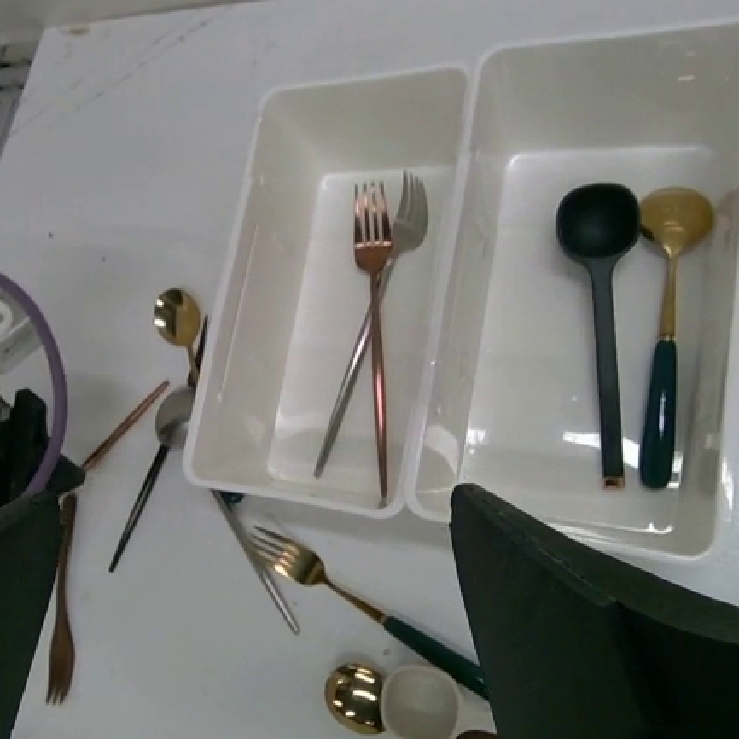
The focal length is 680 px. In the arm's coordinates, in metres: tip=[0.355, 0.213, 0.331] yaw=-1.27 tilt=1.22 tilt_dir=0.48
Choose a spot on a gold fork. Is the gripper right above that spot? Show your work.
Gold fork: pixel (371, 205)
Spot straight below the gripper: (492, 580)
Offset right in the picture ~ -0.054 m
Offset up in the picture ~ 0.264 m
Picture right, in the arm's axes = (cos(yaw), sin(yaw)) = (cos(-1.27), sin(-1.27)) = (0.296, -0.955)
Picture up, in the arm's axes = (-sin(yaw), cos(yaw)) = (0.955, 0.296)
Move = offset right * picture right + offset up * picture up = -0.054 * (0.296, -0.955) + 0.264 * (0.955, 0.296) = (0.236, 0.130) m
New position = tip + move = (0.355, 0.213) + (0.236, 0.130) = (0.591, 0.343) m
Distance to move = sqrt(0.236**2 + 0.130**2) = 0.269 m
Lined up (within 0.02 m)? 0.269 >= 0.02, so no
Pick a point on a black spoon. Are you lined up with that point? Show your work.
Black spoon: pixel (599, 214)
Spot straight below the gripper: (492, 580)
Offset right in the picture ~ 0.090 m
Offset up in the picture ~ 0.201 m
Picture right, in the arm's axes = (cos(yaw), sin(yaw)) = (cos(-1.27), sin(-1.27)) = (0.296, -0.955)
Picture up, in the arm's axes = (-sin(yaw), cos(yaw)) = (0.955, 0.296)
Move = offset right * picture right + offset up * picture up = 0.090 * (0.296, -0.955) + 0.201 * (0.955, 0.296) = (0.219, -0.026) m
New position = tip + move = (0.355, 0.213) + (0.219, -0.026) = (0.574, 0.187) m
Distance to move = sqrt(0.219**2 + (-0.026)**2) = 0.221 m
Lined up (within 0.02 m)? 0.221 >= 0.02, so no
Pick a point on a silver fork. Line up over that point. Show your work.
Silver fork: pixel (413, 214)
Spot straight below the gripper: (492, 580)
Offset right in the picture ~ -0.024 m
Offset up in the picture ~ 0.247 m
Picture right, in the arm's axes = (cos(yaw), sin(yaw)) = (cos(-1.27), sin(-1.27)) = (0.296, -0.955)
Picture up, in the arm's axes = (-sin(yaw), cos(yaw)) = (0.955, 0.296)
Move = offset right * picture right + offset up * picture up = -0.024 * (0.296, -0.955) + 0.247 * (0.955, 0.296) = (0.229, 0.096) m
New position = tip + move = (0.355, 0.213) + (0.229, 0.096) = (0.584, 0.309) m
Distance to move = sqrt(0.229**2 + 0.096**2) = 0.248 m
Lined up before moving (within 0.02 m)? 0.248 >= 0.02, so no
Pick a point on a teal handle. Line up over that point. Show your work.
Teal handle: pixel (659, 425)
Spot straight below the gripper: (492, 580)
Offset right in the picture ~ 0.102 m
Offset up in the picture ~ 0.078 m
Picture right, in the arm's axes = (cos(yaw), sin(yaw)) = (cos(-1.27), sin(-1.27)) = (0.296, -0.955)
Picture up, in the arm's axes = (-sin(yaw), cos(yaw)) = (0.955, 0.296)
Move = offset right * picture right + offset up * picture up = 0.102 * (0.296, -0.955) + 0.078 * (0.955, 0.296) = (0.105, -0.074) m
New position = tip + move = (0.355, 0.213) + (0.105, -0.074) = (0.460, 0.139) m
Distance to move = sqrt(0.105**2 + (-0.074)**2) = 0.128 m
Lined up before moving (within 0.02 m)? 0.128 >= 0.02, so no
